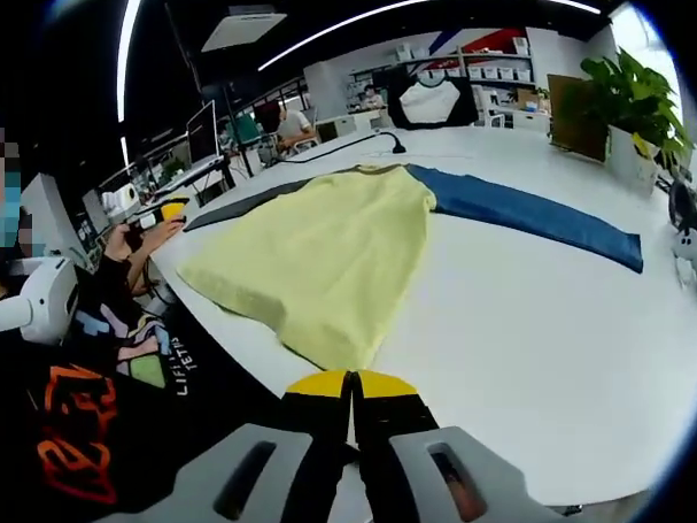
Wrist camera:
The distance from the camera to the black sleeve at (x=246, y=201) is 55 cm.
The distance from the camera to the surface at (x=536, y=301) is 15 cm.
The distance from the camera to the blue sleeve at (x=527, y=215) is 24 cm.
